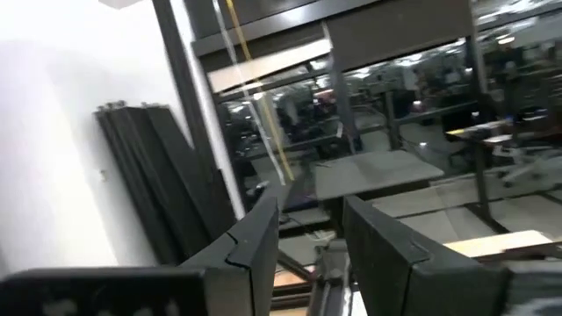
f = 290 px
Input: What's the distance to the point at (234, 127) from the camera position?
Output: 12.5 feet
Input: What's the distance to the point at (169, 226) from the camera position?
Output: 9.3 feet
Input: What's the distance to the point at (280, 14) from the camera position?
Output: 10.6 feet
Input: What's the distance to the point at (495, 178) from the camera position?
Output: 9.8 feet
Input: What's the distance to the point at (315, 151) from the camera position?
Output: 12.1 feet
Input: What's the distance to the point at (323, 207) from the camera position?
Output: 3.8 feet
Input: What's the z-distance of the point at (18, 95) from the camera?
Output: 8.0 feet
